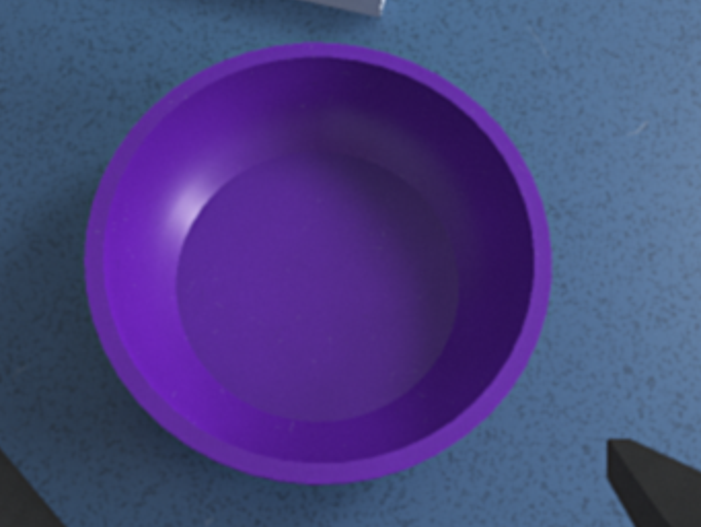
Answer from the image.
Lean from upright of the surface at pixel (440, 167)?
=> 39°
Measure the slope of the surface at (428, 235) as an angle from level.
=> 0°
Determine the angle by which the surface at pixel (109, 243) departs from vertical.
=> 12°
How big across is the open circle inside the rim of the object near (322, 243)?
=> 9cm
